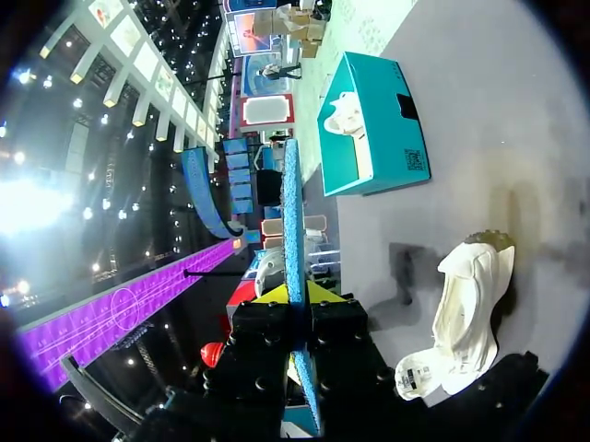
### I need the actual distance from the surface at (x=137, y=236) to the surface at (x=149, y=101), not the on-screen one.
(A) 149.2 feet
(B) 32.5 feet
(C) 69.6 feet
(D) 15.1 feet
D

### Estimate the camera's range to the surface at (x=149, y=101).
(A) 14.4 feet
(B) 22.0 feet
A

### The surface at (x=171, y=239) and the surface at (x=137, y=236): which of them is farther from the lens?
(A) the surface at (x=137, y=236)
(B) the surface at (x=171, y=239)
B

